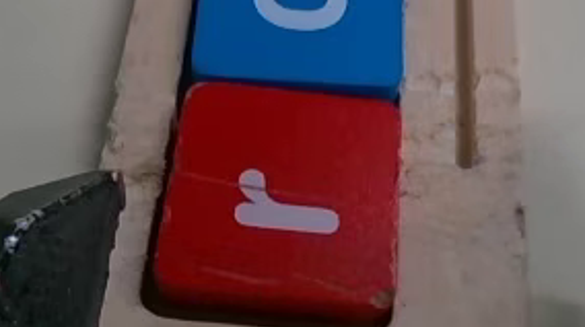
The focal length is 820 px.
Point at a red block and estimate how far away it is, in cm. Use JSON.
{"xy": [279, 206], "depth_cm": 10.7}
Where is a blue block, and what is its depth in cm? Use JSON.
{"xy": [297, 7], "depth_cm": 12.2}
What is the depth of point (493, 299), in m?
0.11
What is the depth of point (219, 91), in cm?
11.5
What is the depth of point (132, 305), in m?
0.10
